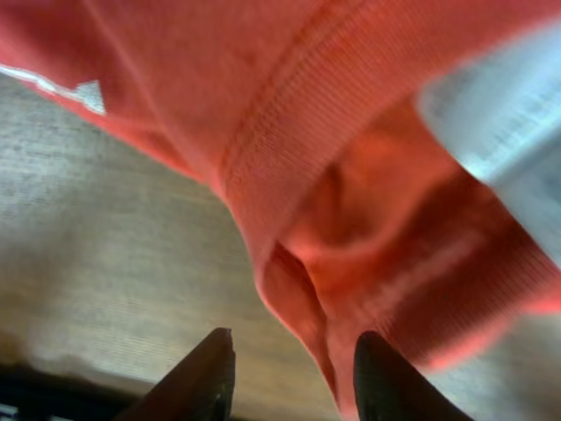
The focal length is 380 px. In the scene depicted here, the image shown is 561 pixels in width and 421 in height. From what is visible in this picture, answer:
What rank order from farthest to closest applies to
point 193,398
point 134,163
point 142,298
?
point 142,298
point 134,163
point 193,398

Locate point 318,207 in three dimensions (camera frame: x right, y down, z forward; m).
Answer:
(0.014, -0.001, 0.139)

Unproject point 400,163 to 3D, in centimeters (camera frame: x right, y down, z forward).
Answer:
(4.2, -1.7, 13.2)

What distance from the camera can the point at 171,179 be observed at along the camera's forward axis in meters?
0.159

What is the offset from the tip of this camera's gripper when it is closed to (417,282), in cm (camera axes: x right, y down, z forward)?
(5.0, -0.7, 5.0)

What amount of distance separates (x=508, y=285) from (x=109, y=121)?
0.159 metres

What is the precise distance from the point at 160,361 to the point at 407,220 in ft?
0.528

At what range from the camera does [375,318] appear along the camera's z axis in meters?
0.151

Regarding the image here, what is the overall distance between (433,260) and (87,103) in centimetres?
14.2

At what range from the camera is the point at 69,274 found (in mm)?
199

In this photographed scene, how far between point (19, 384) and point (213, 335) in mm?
244

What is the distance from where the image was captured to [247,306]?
183 mm

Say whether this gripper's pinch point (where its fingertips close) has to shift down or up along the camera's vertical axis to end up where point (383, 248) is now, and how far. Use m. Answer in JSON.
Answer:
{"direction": "up", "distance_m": 0.020}

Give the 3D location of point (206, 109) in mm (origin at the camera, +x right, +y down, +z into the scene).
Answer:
(-24, -33, 126)

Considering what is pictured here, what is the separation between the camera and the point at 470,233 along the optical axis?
137mm

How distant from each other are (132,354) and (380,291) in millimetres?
151

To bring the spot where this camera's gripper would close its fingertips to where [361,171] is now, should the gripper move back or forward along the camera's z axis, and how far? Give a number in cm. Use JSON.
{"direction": "forward", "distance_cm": 4.0}

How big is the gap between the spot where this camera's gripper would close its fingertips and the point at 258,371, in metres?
0.120

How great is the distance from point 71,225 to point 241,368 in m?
0.113

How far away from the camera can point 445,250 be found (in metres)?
0.140

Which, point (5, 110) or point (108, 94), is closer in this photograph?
point (108, 94)

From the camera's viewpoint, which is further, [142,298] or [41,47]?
[142,298]

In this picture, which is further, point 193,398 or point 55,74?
point 55,74

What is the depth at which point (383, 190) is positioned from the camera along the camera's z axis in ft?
0.448

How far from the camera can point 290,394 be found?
207 mm

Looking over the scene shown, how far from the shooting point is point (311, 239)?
145mm

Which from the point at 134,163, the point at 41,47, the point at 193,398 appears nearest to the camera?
the point at 193,398
